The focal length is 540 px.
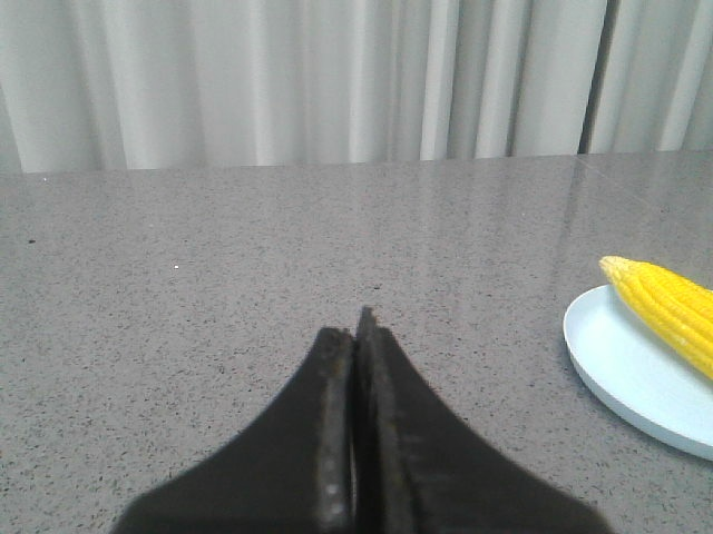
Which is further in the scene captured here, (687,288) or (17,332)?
(17,332)

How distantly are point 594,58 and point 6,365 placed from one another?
78.0 centimetres

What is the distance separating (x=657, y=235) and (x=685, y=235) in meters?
0.030

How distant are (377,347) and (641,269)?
1.253 ft

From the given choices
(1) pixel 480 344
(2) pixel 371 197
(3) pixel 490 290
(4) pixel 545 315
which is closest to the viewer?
(1) pixel 480 344

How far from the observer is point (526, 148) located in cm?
84.9

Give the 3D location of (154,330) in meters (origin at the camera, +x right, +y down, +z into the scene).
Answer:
(-0.158, 0.069, 0.427)

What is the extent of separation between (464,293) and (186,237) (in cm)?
29.1

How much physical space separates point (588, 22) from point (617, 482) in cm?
64.5

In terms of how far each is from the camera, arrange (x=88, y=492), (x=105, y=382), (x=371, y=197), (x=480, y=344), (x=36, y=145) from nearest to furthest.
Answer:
(x=88, y=492) < (x=105, y=382) < (x=480, y=344) < (x=371, y=197) < (x=36, y=145)

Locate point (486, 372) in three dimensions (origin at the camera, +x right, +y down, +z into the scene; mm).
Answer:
(91, 92, 386)

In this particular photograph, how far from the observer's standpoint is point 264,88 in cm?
72.6

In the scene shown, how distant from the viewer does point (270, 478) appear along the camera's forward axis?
0.064 meters

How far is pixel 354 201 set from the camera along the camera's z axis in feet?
2.171

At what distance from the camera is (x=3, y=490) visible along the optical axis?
29.8 cm

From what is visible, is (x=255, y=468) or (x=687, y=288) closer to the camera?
(x=255, y=468)

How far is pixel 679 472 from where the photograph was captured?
0.312 meters

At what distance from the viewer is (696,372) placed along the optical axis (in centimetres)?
38.5

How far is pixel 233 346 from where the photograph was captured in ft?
1.344

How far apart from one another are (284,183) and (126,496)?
1.557 ft

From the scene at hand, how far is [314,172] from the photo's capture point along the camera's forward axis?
0.750m

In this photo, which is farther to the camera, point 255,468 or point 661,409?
point 661,409

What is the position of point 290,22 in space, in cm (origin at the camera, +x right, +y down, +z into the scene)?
(-8.7, -28.3, 70.8)
